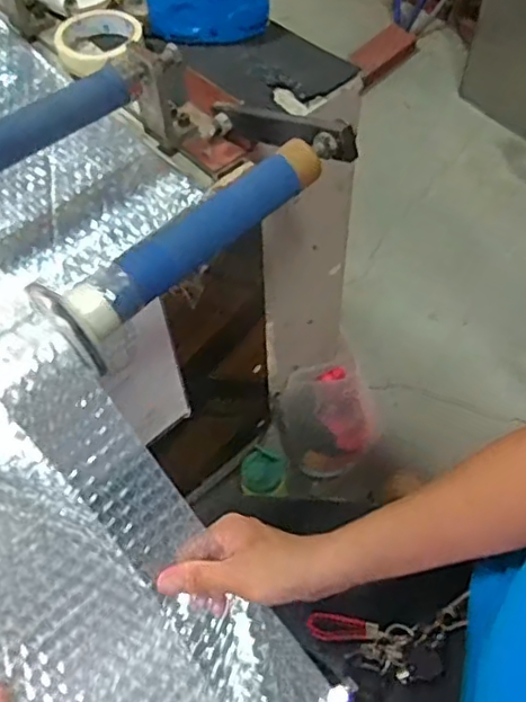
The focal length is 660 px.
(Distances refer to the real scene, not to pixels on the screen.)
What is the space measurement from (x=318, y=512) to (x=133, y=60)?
92.1 centimetres

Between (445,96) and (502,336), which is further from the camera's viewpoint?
(445,96)

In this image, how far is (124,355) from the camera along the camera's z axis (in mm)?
684

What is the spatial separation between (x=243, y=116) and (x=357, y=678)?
19.37 inches

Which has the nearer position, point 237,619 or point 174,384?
point 237,619

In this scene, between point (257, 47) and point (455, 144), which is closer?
point (257, 47)

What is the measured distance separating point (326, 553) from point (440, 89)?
1.74m

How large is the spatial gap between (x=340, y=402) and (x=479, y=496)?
29.58 inches

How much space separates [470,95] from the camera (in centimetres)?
196.6

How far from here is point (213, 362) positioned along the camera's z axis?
849 millimetres

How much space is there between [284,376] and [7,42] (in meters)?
0.61

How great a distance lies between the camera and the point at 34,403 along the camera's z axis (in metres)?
0.42

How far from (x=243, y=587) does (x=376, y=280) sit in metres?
1.12

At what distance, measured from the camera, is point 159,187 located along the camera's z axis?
0.62 m

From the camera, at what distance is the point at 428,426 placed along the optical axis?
137.5 cm

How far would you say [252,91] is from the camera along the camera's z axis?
28.19 inches

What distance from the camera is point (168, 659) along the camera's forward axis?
463mm

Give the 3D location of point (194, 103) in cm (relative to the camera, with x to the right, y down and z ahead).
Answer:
(-7.0, -25.3, 66.8)

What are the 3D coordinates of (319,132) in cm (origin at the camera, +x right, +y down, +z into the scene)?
(4.6, -17.8, 52.9)

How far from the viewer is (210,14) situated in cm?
73.6

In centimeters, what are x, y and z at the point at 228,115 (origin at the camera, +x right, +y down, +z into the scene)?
(-3.3, -22.5, 62.4)

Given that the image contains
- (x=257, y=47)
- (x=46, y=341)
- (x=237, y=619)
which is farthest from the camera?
(x=257, y=47)

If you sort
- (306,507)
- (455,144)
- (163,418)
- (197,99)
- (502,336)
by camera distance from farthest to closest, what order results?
1. (455,144)
2. (502,336)
3. (306,507)
4. (163,418)
5. (197,99)
